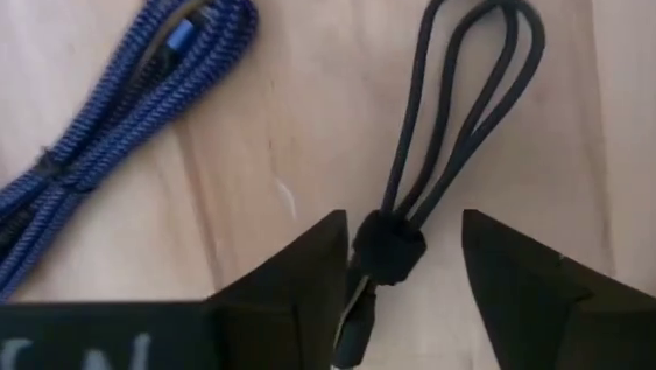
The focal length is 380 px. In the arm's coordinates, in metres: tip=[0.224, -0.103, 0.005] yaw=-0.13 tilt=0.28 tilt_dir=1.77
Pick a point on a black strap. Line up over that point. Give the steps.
Black strap: pixel (389, 241)
Spot straight below the gripper: (408, 220)
Error right in the picture ≈ -0.005 m
Error up in the picture ≈ -0.006 m
Picture right, in the arm's axes = (cos(yaw), sin(yaw)) = (cos(-0.13), sin(-0.13)) = (0.992, -0.130)
Picture up, in the arm's axes = (-sin(yaw), cos(yaw)) = (0.130, 0.992)
Move = error right × picture right + error up × picture up = -0.005 × (0.992, -0.130) + (-0.006) × (0.130, 0.992) = (-0.006, -0.005) m
Target = tip + move = (0.224, -0.103) + (-0.006, -0.005) = (0.218, -0.108) m
Distance to move = √((-0.006)² + (-0.005)²) = 0.008 m
Already lined up (within 0.02 m)? 0.008 < 0.02, so yes
